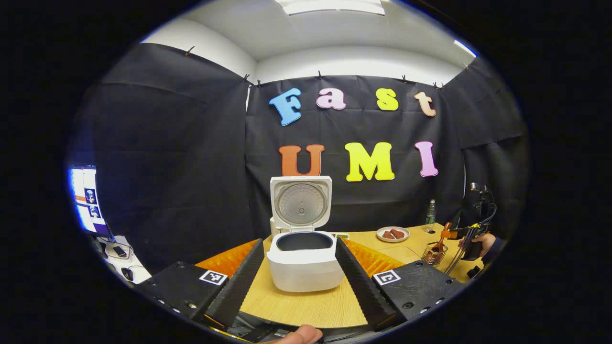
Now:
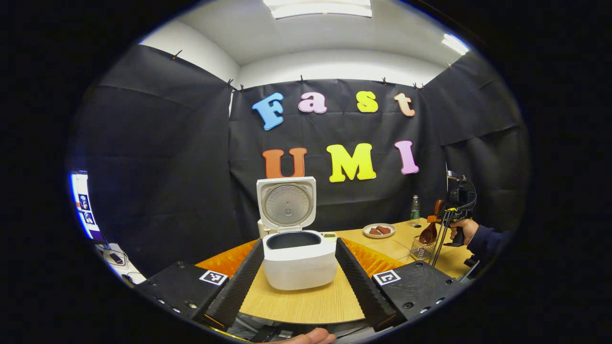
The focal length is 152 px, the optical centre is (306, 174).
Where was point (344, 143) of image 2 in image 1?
[362, 141]
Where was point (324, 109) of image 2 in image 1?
[343, 105]
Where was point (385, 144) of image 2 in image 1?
[405, 144]
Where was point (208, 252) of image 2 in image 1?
[219, 247]
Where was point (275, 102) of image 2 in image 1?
[293, 97]
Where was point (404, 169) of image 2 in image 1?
[423, 171]
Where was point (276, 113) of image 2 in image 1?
[294, 108]
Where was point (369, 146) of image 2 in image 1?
[388, 145]
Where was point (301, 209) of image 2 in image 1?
[315, 208]
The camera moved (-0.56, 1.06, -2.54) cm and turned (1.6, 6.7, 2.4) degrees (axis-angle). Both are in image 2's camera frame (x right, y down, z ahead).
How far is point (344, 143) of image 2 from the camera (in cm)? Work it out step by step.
Match in image 1: (362, 141)
Lens distortion: too large to triangulate
Depth by eye ≈ 106.4 cm
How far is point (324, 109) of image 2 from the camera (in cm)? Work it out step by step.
Match in image 1: (343, 105)
Lens distortion: too large to triangulate
Depth by eye ≈ 107.0 cm
